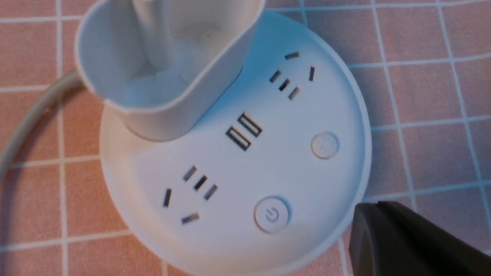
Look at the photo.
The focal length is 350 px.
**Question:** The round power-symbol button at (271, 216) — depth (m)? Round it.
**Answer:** 0.15

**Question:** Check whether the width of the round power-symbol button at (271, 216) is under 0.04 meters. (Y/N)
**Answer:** Y

